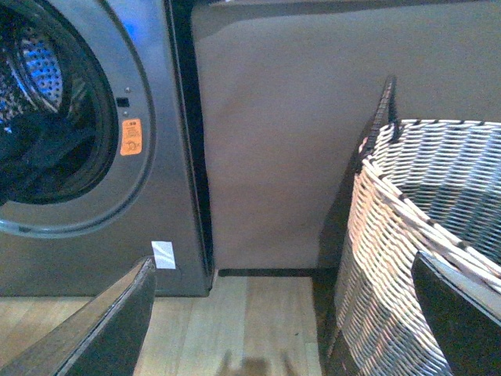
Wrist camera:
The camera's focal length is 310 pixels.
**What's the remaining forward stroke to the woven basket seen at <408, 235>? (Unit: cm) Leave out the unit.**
14.7

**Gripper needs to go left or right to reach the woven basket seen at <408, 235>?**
right

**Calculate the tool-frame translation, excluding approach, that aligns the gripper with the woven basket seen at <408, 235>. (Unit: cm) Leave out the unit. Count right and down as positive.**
[13.4, 10.5]

